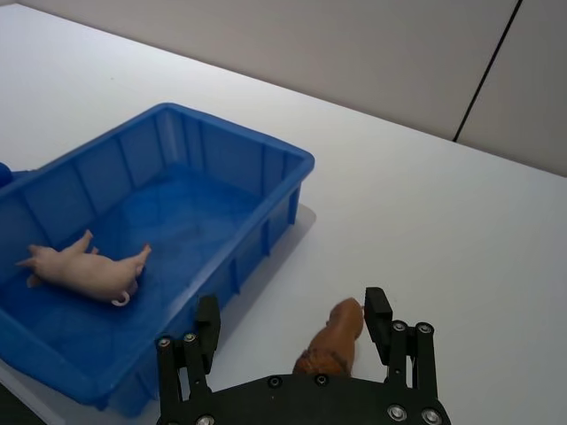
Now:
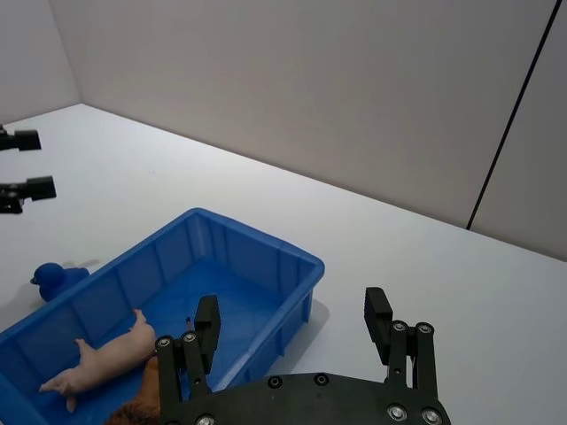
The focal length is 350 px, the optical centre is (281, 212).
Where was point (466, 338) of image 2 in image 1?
[454, 239]
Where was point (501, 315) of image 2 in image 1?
[488, 218]
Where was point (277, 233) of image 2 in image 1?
hidden
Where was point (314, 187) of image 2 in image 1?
[294, 98]
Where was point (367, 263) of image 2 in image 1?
[353, 170]
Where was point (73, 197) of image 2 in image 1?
[18, 103]
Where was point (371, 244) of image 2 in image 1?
[357, 153]
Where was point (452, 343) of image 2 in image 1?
[440, 243]
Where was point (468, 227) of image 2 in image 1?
[455, 138]
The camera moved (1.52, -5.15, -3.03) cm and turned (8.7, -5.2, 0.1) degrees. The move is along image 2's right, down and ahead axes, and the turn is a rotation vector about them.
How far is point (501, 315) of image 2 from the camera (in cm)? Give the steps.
In image 1: (488, 218)
Lens distortion: small
With the camera's turn undone = (488, 218) rotated by (-8.7, 5.2, -0.1) degrees = (537, 273)
Disparity in y = 273 - 315 = -42 px
Pixels from centre = 273 - 212 = 61 px
Depth = (focal length * move down - pixels from centre * move ahead) / disparity = (350 * (-5.15) - 61 * (-3.03)) / (-42) = (-1802.5 - (-184.83)) / (-42) = -1617.67 / (-42) = 38.5 cm
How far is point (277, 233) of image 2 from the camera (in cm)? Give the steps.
In image 1: hidden, so can't triangulate
Depth by eye: about 49.8 cm
